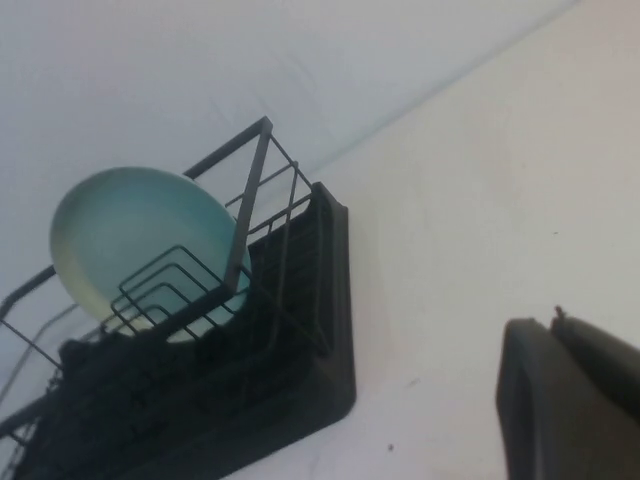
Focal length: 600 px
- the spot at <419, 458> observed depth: 350 millimeters
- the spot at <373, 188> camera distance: 654 millimeters
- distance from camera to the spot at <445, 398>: 371 millimeters
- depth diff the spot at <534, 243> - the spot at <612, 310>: 83 millimeters
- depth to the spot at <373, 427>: 392 millimeters
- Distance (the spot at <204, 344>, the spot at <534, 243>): 320 millimeters
